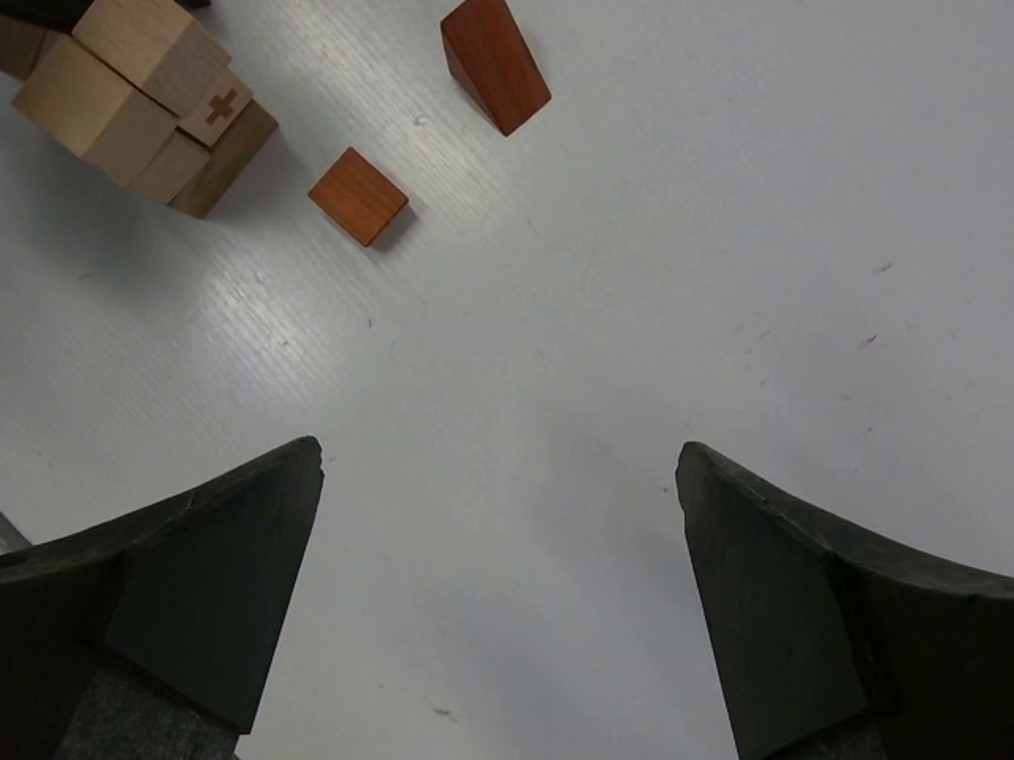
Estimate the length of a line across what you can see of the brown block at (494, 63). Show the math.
Actual size ≈ 3.4 cm
Edge pixels: (458, 81), (528, 47)
Size in pixels = √((528 − 458)² + (81 − 47)²) = 78 px
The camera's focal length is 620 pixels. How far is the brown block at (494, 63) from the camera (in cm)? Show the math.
Depth = focal length × actual size / size in pixels = 620 × 3.4 / 78 = 27.0 cm
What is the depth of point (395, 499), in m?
0.301
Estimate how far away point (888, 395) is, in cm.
30.4
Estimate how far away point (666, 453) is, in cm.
30.3
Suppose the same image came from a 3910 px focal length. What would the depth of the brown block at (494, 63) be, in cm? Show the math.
Depth = focal length × actual size / size in pixels = 3910 × 3.4 / 78 = 170.4 cm
